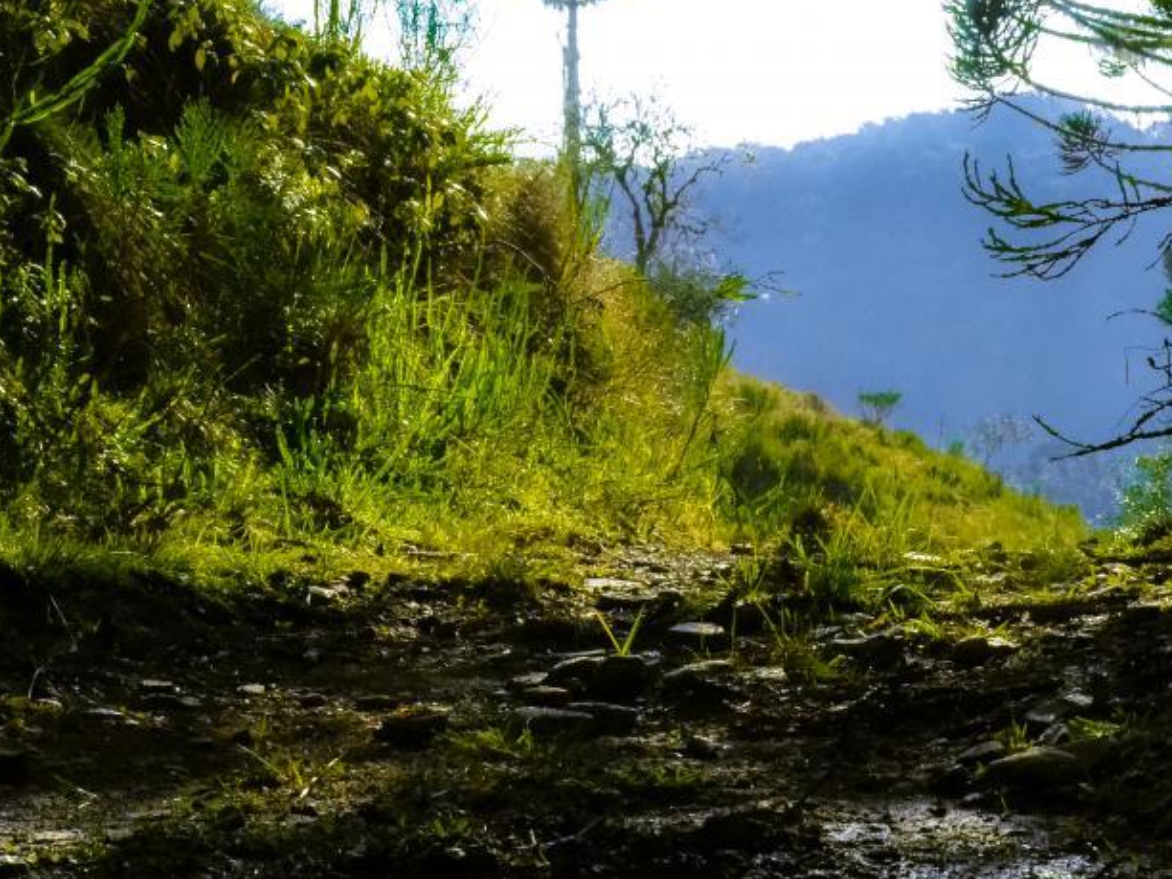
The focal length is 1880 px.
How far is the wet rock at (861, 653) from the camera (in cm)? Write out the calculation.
Endpoints: (825, 649), (906, 649)
Physical size ≈ 21.1 cm
Size in pixels = 906 − 825 = 81 px
Distance = focal length × physical size ÷ size in pixels = 1880 × 21.1 ÷ 81 = 489.7 cm
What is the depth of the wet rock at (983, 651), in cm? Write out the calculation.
Endpoints: (949, 655), (1016, 644)
Physical size ≈ 17.4 cm
Size in pixels = √((1016 − 949)² + (655 − 644)²) = 68 px
Distance = focal length × physical size ÷ size in pixels = 1880 × 17.4 ÷ 68 = 481.1 cm
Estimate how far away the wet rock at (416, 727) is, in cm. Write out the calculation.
Endpoints: (377, 727), (448, 727)
Physical size ≈ 15.5 cm
Size in pixels = 448 − 377 = 71 px
Distance = focal length × physical size ÷ size in pixels = 1880 × 15.5 ÷ 71 = 410.4 cm
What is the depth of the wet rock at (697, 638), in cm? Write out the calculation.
Endpoints: (665, 630), (729, 643)
Physical size ≈ 17.9 cm
Size in pixels = √((729 − 665)² + (643 − 630)²) = 65 px
Distance = focal length × physical size ÷ size in pixels = 1880 × 17.9 ÷ 65 = 517.7 cm
